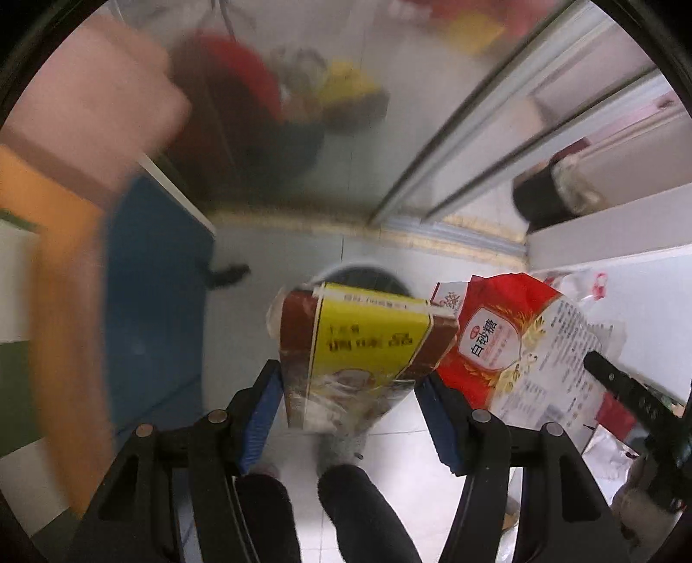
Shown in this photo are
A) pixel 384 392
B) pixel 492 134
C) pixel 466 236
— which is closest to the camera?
pixel 384 392

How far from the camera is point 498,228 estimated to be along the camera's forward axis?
2.958ft

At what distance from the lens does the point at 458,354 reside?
22.8 cm

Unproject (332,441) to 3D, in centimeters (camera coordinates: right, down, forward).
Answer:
(-3.7, 44.1, 71.1)

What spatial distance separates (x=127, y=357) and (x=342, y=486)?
57.5 cm

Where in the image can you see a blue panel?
(152, 303)

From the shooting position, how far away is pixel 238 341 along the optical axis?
684 millimetres

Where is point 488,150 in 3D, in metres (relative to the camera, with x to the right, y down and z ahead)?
(0.270, -0.272, 0.390)

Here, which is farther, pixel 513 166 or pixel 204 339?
pixel 204 339

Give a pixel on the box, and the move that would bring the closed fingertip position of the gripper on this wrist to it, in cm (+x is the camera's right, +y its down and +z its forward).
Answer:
(363,347), offset (0.6, -1.9, -5.0)

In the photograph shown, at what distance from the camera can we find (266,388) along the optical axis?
89mm

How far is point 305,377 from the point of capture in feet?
0.311

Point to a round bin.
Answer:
[358, 277]

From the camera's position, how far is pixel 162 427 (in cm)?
33.3

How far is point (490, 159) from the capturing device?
419mm

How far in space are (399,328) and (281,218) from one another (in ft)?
2.389

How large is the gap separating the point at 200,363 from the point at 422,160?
0.660 m

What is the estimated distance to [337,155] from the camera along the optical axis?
46.1 cm

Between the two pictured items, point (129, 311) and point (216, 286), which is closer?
point (129, 311)

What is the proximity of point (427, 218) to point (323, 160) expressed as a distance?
44.0cm
